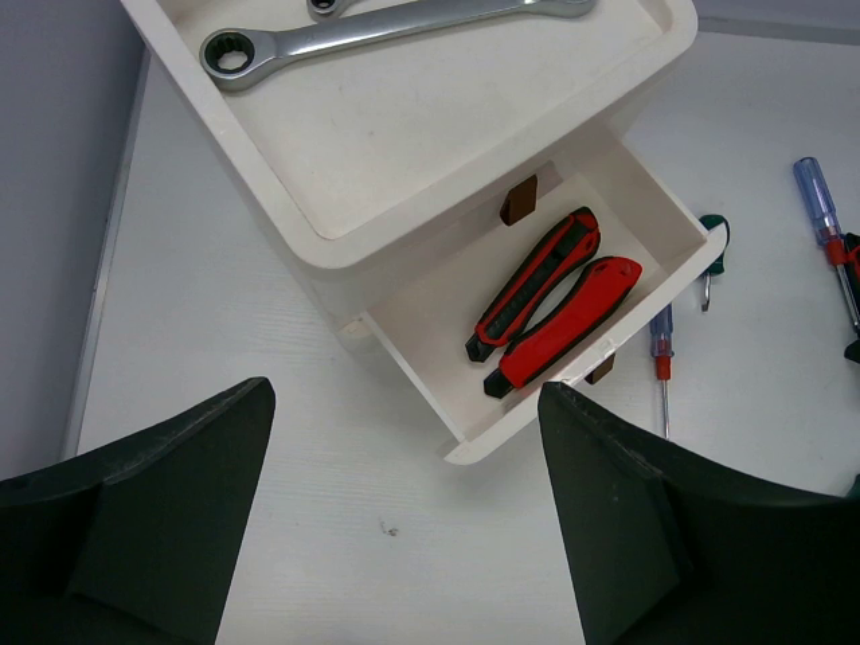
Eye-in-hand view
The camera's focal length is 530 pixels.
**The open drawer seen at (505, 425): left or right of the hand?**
Right.

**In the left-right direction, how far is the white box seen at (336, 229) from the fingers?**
Left: 4.1cm.

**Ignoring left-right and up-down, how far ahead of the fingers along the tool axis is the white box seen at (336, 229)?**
Approx. 13.1cm.

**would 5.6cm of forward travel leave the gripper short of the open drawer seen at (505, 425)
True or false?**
True.

